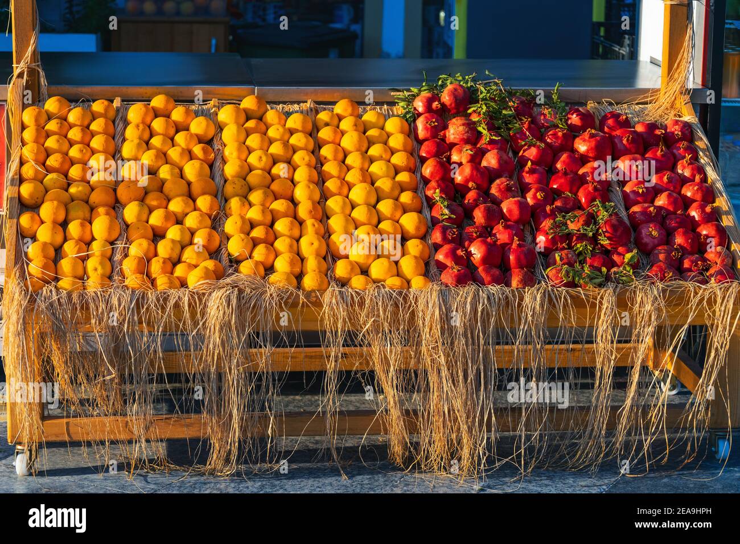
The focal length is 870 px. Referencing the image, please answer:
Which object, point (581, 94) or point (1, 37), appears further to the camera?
point (1, 37)

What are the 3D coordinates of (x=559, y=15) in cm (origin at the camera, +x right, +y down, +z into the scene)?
(179, -242, 817)

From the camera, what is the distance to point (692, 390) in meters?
3.51

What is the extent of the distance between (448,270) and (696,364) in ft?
4.16

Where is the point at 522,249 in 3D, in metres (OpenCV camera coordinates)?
(0.58, -0.09, 3.29)

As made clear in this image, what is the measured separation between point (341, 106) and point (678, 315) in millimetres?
1641

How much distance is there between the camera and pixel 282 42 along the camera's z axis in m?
8.41

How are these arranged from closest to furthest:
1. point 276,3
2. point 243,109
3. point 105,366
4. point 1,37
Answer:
point 105,366, point 243,109, point 1,37, point 276,3

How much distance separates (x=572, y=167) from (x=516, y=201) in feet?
1.21

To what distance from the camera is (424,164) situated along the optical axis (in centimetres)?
365

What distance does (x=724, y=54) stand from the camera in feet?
16.7

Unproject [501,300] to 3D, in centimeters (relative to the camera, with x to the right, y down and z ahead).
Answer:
(48, 10, 315)

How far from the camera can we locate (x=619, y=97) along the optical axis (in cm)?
405

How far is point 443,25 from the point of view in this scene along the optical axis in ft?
28.1

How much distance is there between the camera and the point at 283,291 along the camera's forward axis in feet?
10.3

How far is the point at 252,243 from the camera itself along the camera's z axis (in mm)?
3283

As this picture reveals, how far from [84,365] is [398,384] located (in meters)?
1.19

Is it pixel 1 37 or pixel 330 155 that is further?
pixel 1 37

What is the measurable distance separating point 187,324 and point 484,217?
1231 millimetres

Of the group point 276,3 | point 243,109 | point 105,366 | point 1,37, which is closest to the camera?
point 105,366

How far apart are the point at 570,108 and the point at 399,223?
3.47 ft

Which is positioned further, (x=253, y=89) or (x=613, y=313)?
(x=253, y=89)

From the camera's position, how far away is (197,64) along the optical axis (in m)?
5.24
